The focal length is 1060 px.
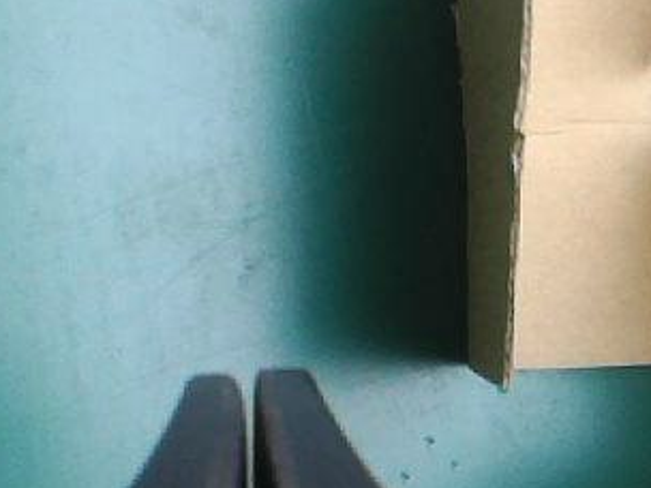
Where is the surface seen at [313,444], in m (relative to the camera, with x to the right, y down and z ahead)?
(-0.001, 0.018, 0.099)

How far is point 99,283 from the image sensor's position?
304mm

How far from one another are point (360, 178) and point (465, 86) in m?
0.044

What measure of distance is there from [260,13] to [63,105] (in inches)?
2.76

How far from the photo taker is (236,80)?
0.326 meters

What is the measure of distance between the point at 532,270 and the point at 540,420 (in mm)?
47

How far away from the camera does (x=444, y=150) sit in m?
0.346

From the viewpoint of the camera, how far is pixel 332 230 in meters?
0.331

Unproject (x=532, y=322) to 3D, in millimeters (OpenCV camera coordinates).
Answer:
(65, 25, 347)

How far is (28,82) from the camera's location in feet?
0.998

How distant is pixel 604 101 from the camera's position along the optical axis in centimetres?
36.7

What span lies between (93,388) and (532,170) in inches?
6.24

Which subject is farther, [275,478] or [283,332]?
[283,332]

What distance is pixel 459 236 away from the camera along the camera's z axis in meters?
0.344

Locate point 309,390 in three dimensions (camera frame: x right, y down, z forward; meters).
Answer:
(-0.002, 0.015, 0.112)

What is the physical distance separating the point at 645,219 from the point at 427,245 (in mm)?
79

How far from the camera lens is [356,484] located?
92 mm

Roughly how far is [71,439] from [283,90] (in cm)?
12.3

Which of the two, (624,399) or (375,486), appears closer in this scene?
(375,486)

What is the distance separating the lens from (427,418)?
1.095 feet

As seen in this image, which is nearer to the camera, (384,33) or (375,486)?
(375,486)
